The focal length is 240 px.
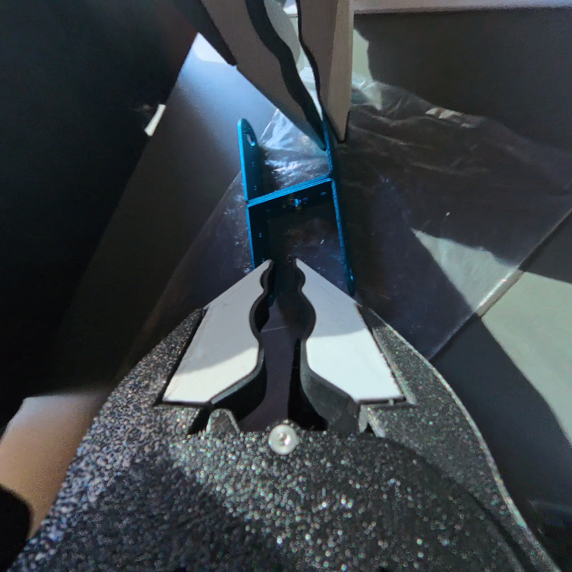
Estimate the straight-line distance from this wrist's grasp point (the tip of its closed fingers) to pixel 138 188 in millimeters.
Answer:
178

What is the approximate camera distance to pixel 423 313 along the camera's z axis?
132 mm

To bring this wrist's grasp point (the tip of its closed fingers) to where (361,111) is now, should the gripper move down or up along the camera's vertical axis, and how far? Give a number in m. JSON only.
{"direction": "up", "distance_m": 0.095}

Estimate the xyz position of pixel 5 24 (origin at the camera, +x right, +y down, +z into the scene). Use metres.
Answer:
(-0.183, -0.171, 0.157)

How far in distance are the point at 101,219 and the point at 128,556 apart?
0.284m

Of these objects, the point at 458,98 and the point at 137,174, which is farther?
the point at 137,174

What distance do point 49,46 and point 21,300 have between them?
20.9cm

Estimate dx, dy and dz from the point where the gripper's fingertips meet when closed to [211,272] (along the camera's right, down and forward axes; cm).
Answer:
(-5.8, 0.5, 3.8)

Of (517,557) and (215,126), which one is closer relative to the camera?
(517,557)

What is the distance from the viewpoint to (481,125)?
0.413 feet

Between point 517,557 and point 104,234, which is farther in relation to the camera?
point 104,234

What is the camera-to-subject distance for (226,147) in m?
0.191

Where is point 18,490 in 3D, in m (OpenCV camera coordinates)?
(-0.314, 0.240, 0.281)

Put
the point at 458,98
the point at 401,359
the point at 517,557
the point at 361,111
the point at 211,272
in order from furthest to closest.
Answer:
the point at 211,272, the point at 361,111, the point at 458,98, the point at 401,359, the point at 517,557

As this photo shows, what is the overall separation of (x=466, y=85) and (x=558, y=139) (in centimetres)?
5.2

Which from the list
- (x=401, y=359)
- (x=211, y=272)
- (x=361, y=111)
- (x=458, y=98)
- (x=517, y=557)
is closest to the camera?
(x=517, y=557)

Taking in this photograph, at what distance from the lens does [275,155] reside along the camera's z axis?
0.173 metres

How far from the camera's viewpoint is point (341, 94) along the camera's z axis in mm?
125

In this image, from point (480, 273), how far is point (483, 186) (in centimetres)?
4.5

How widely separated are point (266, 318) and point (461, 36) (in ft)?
0.607

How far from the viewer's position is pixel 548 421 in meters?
0.110

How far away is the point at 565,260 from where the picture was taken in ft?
0.363

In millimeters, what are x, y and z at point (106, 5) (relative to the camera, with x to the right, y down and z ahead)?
(-146, -228, 195)

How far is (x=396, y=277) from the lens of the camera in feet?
0.453

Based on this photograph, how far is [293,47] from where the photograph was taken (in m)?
0.148

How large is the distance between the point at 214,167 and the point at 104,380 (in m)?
0.225

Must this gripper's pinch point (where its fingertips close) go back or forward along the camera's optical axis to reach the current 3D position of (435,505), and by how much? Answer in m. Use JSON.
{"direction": "back", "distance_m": 0.110}
